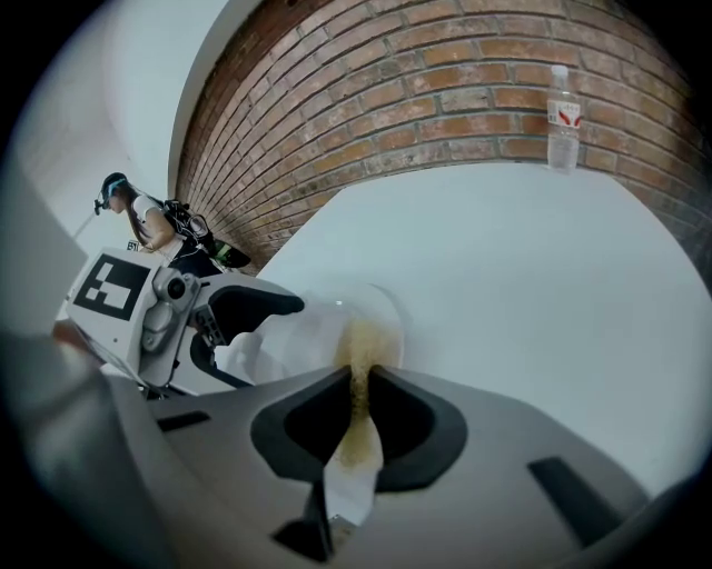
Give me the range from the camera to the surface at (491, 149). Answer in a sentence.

The picture puts the surface at (491, 149) at a depth of 27.6 cm.

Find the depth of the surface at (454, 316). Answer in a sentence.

From the viewpoint of this photo, the surface at (454, 316) is 12.7 cm away.

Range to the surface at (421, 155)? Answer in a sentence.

In camera coordinates, the surface at (421, 155) has a depth of 36.6 cm.

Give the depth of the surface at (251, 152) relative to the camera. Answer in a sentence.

The picture puts the surface at (251, 152) at a depth of 53.4 cm.

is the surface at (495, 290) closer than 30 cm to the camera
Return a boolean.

true

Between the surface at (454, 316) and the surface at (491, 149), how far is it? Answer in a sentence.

The distance separating the surface at (491, 149) and the surface at (454, 316) is roughly 45.0 cm.

